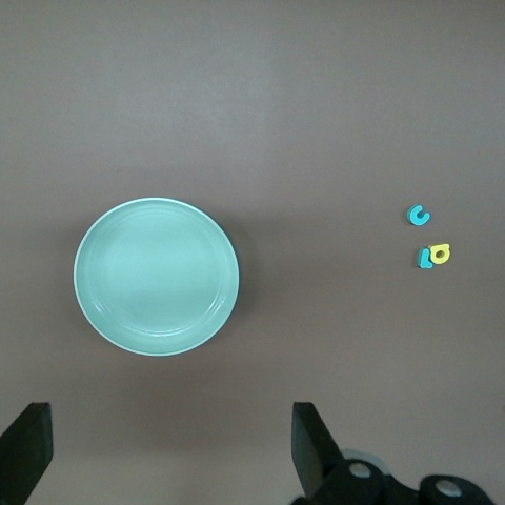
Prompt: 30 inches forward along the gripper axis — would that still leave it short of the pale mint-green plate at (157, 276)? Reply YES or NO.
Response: NO

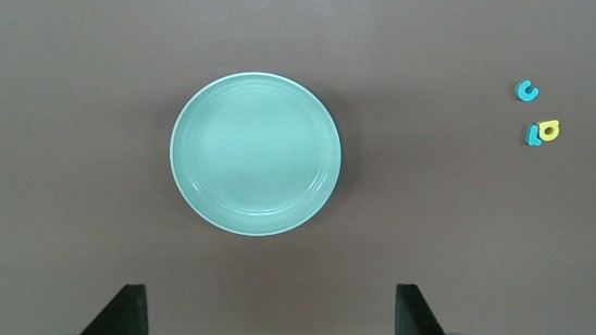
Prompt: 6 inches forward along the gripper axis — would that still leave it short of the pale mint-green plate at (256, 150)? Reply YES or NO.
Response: YES

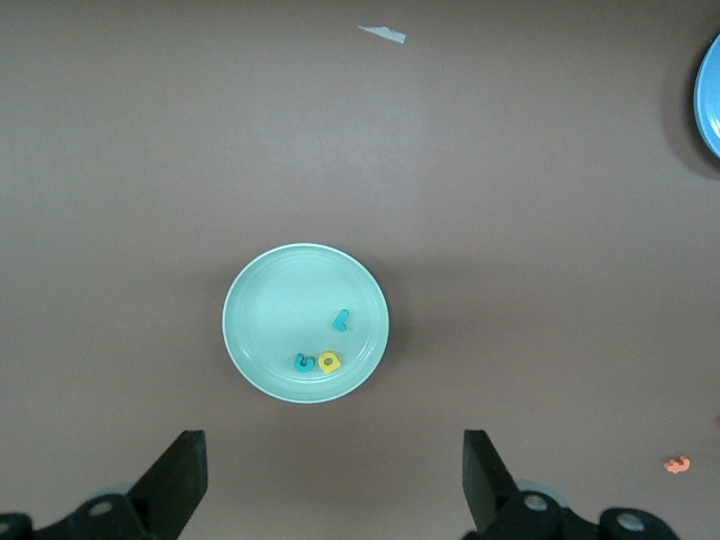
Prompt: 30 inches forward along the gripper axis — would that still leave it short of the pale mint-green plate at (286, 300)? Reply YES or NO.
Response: NO

